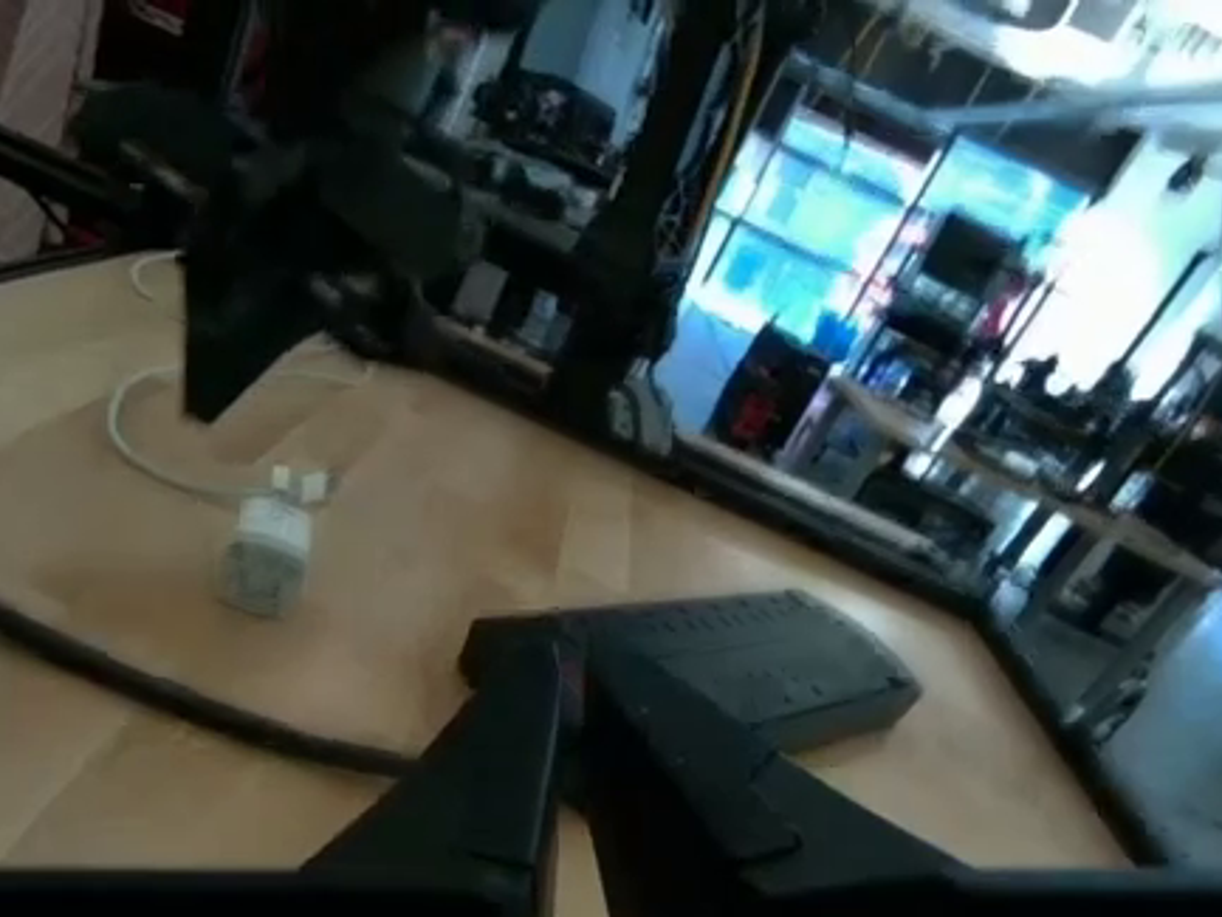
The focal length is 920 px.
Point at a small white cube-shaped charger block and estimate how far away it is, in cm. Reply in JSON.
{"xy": [272, 540], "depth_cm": 35.6}
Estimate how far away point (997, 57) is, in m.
4.656
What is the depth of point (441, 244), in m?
0.373
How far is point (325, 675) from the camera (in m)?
0.351
